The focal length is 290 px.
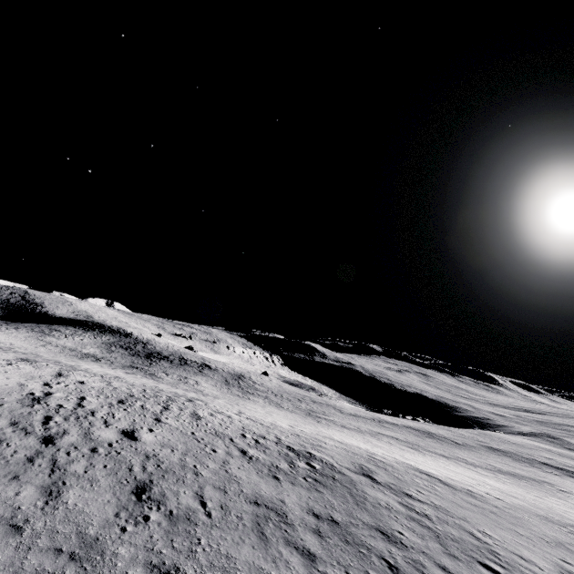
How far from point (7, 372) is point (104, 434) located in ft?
36.0

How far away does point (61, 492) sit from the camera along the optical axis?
884 cm

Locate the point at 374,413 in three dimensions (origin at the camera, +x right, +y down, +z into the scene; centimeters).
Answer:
(1860, 2727, 6200)

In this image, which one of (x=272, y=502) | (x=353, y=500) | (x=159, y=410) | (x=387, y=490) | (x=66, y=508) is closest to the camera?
(x=66, y=508)

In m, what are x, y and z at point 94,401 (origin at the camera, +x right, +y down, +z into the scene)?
(-11.31, 6.80, 17.09)

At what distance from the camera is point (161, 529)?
8.22m

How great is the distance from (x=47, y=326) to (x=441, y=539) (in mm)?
92382

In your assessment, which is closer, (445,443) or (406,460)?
(406,460)

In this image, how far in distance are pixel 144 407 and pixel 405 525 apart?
1535 centimetres

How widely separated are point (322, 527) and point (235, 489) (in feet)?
11.2

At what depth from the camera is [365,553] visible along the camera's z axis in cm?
905

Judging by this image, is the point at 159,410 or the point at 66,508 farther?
the point at 159,410

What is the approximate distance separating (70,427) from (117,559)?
8.22 m

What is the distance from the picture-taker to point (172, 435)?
587 inches

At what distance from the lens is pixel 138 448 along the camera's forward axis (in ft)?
41.1

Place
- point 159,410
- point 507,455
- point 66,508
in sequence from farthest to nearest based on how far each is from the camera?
point 507,455 > point 159,410 > point 66,508

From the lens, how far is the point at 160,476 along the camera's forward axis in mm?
10856

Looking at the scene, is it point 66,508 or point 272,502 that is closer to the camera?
point 66,508

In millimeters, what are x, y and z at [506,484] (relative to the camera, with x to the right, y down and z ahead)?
(19122, 17340, 25232)

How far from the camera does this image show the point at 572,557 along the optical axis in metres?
11.7

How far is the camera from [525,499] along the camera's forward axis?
19872mm

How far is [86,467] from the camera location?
33.9ft

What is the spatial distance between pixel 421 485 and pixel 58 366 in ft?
93.6
